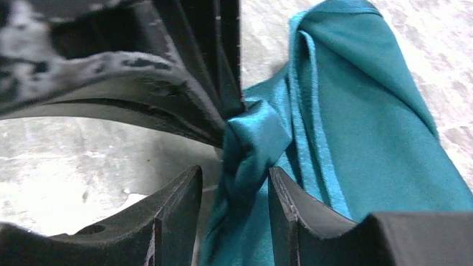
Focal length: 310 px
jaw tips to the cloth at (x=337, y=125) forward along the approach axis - 34 millimeters.
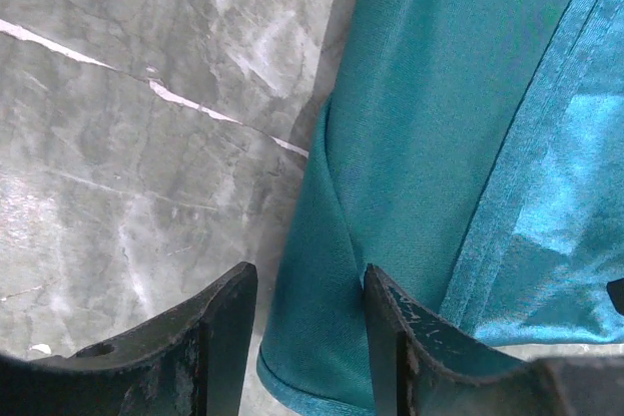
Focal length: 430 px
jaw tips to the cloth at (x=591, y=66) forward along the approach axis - 58 millimeters.
